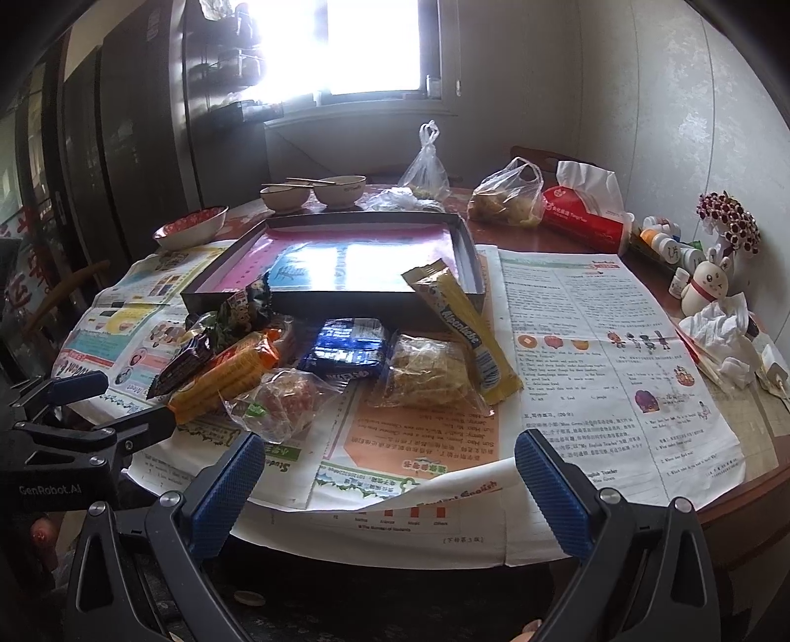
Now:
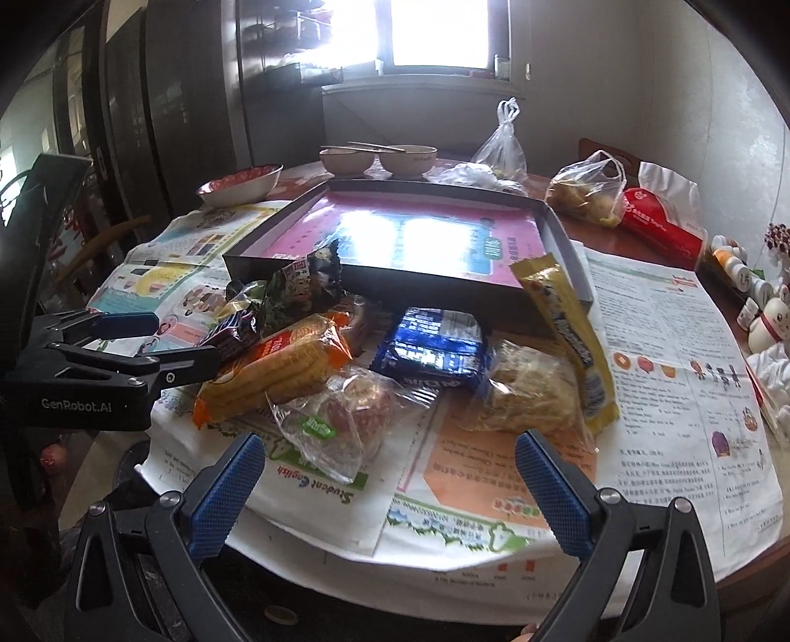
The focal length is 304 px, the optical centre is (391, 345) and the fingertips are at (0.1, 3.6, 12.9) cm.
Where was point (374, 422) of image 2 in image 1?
[298, 406]
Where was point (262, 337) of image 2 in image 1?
[215, 354]
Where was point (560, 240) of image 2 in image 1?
[468, 247]
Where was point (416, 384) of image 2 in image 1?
[335, 378]
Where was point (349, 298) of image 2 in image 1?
[280, 318]
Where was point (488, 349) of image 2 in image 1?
[389, 344]
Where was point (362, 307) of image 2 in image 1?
[291, 324]
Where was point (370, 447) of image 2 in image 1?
[297, 426]
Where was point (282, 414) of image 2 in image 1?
[231, 406]
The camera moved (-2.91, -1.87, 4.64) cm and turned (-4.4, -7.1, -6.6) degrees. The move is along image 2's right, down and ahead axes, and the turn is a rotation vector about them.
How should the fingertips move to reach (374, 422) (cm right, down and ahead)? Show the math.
In image 1: (298, 406)
Lens distortion: small
Corrected for the turn = (298, 406) rotated by (4.4, 7.1, 6.6) degrees = (334, 372)
Disparity in y = 372 - 422 = -50 px
Pixels from centre = 372 - 345 = 27 px
Depth = (focal length · move down - pixels from centre · move ahead) / disparity = (304 · (-1.87) - 27 · 4.64) / (-50) = (-568.48 - 125.28) / (-50) = -693.76 / (-50) = 13.9 cm
Right of the camera = (x - centre x) · depth / focal length = (374 - 391) · 13.9 / 304 = -0.8 cm
Down from the camera = (y - centre y) · depth / focal length = (422 - 345) · 13.9 / 304 = 3.5 cm
From the fingertips = (right, down, depth) - fingertips = (-0.8, 3.5, 13.9) - (0.1, 3.6, 12.9) = (-0.9, -0.1, 1.0) cm
Would the fingertips close on that exact spot? maybe
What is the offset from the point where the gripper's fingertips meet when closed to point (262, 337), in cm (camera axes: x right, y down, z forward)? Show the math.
In image 1: (215, 354)
Lens distortion: too large to triangulate
Estimated depth ≈ 18.0 cm
Right of the camera ≈ -8.2 cm
Down from the camera ≈ -0.5 cm
From the fingertips = (right, down, depth) - fingertips = (-8.2, -0.5, 18.0) - (0.1, 3.6, 12.9) = (-8.3, -4.1, 5.1) cm
Would the fingertips close on that exact spot? no
